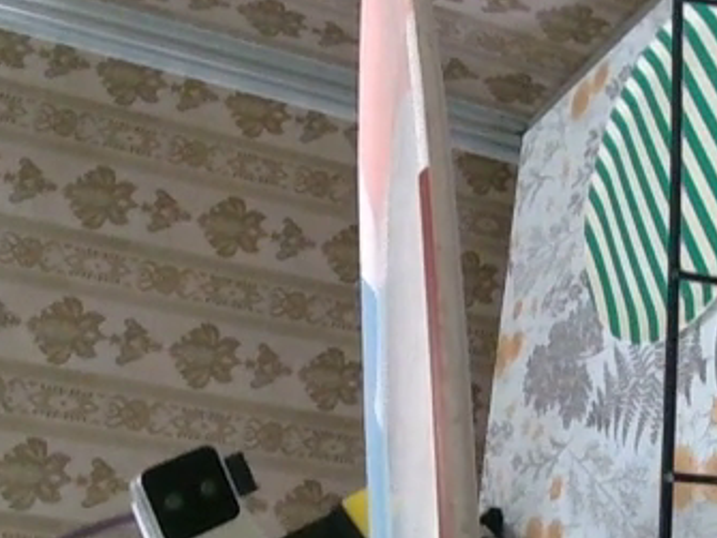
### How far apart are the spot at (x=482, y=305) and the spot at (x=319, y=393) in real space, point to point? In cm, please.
21.2 cm

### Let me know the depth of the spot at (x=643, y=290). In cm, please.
58.3 cm

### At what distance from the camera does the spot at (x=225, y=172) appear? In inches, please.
36.8 in

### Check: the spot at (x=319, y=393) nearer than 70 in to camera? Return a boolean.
true

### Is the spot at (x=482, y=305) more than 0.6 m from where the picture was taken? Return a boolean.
true

